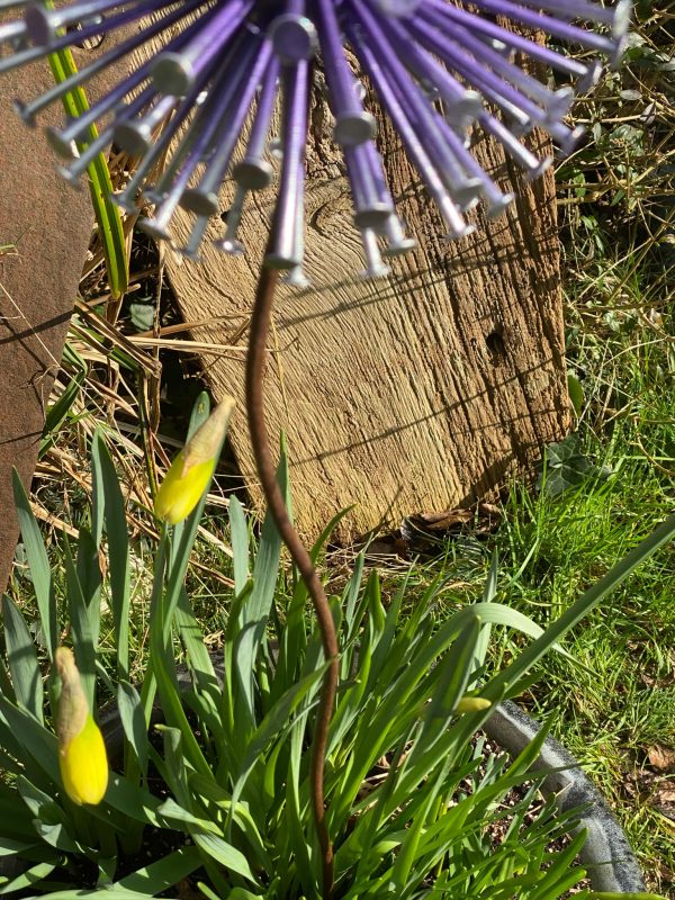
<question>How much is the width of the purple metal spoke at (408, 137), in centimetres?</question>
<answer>0.6 cm</answer>
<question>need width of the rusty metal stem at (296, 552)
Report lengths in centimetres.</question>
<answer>0.8 cm</answer>
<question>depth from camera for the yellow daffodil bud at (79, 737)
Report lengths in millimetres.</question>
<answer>594 mm</answer>
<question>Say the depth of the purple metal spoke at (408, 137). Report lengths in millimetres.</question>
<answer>530 mm</answer>
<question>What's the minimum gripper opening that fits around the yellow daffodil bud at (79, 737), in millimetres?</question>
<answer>18 mm</answer>
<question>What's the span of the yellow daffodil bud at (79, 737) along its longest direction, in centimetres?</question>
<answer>6.7 cm</answer>
